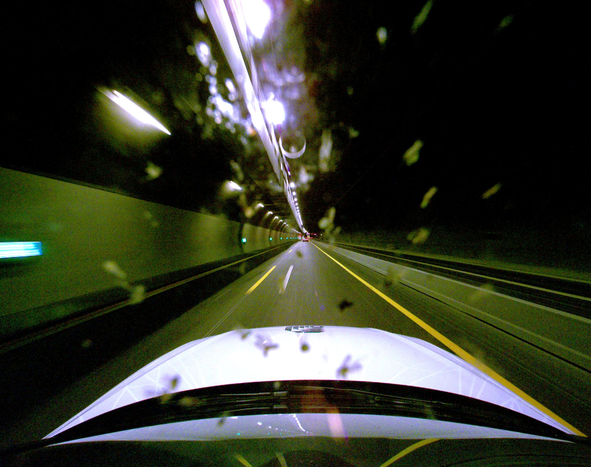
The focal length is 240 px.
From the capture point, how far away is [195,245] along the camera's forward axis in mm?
13803

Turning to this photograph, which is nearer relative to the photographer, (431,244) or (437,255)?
(437,255)

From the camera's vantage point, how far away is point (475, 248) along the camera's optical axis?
560 inches

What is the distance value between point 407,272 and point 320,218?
69655 millimetres

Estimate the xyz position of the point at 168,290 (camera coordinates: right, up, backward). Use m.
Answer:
(-3.78, -1.67, -7.17)

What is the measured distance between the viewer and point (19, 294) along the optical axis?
5206mm

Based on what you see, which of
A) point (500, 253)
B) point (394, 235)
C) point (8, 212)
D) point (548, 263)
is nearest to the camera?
point (8, 212)

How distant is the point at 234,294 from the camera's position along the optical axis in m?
6.36

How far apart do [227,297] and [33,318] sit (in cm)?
354

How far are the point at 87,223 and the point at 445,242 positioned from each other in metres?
20.0

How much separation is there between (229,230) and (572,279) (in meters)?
19.3

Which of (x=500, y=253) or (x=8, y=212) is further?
(x=500, y=253)

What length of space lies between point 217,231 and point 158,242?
691cm

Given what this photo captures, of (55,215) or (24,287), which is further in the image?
(55,215)

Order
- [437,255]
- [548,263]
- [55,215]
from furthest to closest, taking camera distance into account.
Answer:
1. [437,255]
2. [548,263]
3. [55,215]

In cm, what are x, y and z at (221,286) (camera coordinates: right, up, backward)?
(-232, -165, -753)

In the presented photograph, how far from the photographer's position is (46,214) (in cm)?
592

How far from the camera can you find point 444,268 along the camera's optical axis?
1055 centimetres

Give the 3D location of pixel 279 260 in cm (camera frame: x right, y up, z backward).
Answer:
(-109, -180, -1616)

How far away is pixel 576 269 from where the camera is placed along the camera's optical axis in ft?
27.9

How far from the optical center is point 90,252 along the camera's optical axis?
7124 millimetres

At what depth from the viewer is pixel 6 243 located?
511 cm

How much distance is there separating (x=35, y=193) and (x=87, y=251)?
77.8 inches
